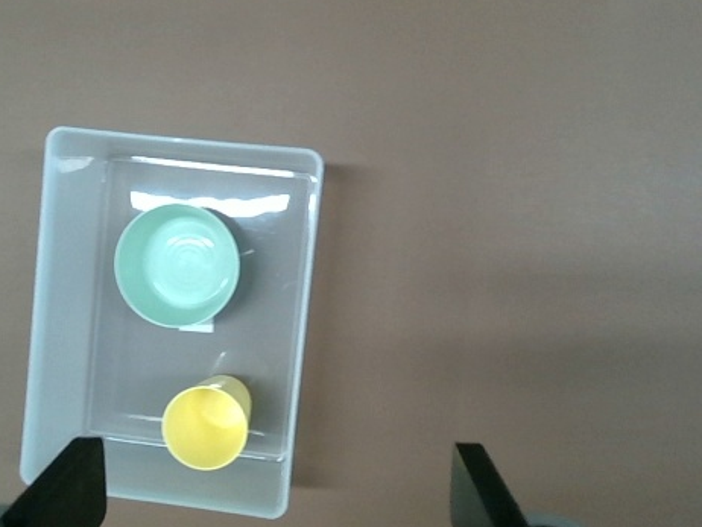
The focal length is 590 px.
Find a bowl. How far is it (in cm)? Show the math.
Pixel: (177, 266)
Endpoints: (177, 204), (177, 327)
Size in the image = 327 - 204 = 123 px
Real size ≈ 12.4 cm
Distance from the camera = focal length × real size / size in the image = 590 × 12.4 / 123 = 59.5 cm
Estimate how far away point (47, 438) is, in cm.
55.6
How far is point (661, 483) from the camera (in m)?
0.59
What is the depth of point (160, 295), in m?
0.61
